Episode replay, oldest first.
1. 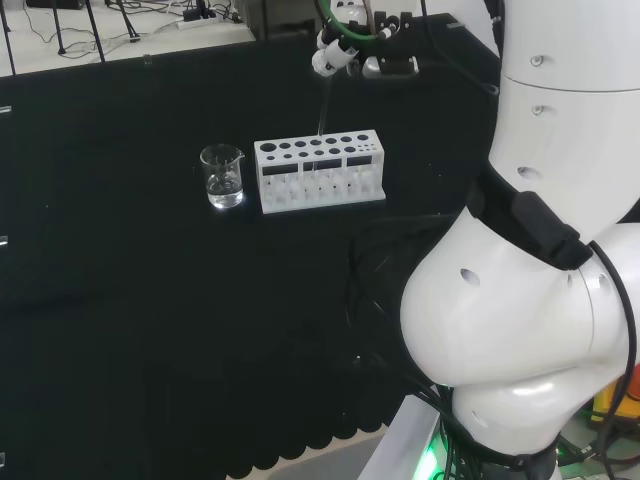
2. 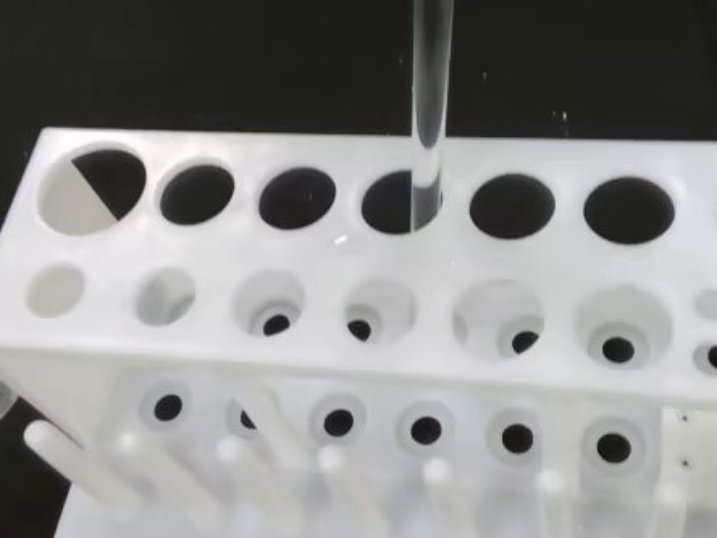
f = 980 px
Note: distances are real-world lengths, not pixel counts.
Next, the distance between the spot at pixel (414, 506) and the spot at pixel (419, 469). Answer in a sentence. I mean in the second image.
Measured in 3D, the distance from the spot at pixel (414, 506) to the spot at pixel (419, 469) is 0.011 m.
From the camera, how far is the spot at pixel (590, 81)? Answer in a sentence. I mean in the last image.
The z-distance from the camera to the spot at pixel (590, 81) is 0.375 m.
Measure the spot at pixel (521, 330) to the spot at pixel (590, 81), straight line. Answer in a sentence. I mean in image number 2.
The real-world distance between the spot at pixel (521, 330) and the spot at pixel (590, 81) is approximately 0.112 m.
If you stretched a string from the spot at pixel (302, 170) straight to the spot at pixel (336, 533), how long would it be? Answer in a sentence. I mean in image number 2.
The estimated distance from the spot at pixel (336, 533) to the spot at pixel (302, 170) is 0.111 m.
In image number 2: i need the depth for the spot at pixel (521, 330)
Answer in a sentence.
Along the camera's viewing axis, the spot at pixel (521, 330) is 0.322 m out.
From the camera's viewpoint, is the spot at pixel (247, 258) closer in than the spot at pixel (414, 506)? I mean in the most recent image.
yes
